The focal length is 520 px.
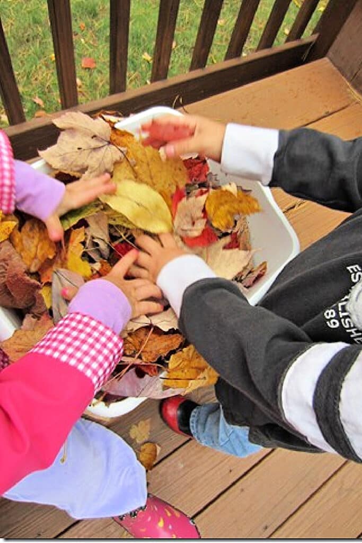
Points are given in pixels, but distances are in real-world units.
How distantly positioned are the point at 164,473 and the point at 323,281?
633mm

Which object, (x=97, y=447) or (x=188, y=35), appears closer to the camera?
(x=97, y=447)

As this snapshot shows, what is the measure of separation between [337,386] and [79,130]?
51cm

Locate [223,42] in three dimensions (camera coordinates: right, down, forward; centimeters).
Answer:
(15, -78, 177)

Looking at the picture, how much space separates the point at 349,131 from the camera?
148cm

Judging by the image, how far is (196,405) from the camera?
1170 mm

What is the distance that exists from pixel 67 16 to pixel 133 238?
54cm

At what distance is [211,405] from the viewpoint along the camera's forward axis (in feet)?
3.76

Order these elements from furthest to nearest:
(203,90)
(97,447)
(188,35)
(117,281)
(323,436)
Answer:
1. (188,35)
2. (203,90)
3. (97,447)
4. (117,281)
5. (323,436)

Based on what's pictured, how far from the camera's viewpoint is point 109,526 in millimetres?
1068

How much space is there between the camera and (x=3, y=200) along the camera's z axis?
0.73 metres

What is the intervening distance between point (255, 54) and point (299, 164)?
81cm

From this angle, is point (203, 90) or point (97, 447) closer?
point (97, 447)

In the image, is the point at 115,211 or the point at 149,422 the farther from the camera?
the point at 149,422

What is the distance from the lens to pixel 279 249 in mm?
887

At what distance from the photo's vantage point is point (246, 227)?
0.90 metres

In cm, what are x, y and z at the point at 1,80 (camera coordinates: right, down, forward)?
(-38, -40, 108)

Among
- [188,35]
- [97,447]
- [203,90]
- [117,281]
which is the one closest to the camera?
[117,281]

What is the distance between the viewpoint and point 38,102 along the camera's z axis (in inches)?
58.1

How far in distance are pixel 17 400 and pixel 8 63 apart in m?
0.75

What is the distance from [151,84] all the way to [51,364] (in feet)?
3.11

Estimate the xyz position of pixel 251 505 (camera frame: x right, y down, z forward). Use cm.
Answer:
(15, 51, 113)

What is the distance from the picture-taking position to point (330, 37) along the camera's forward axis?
1.52 meters
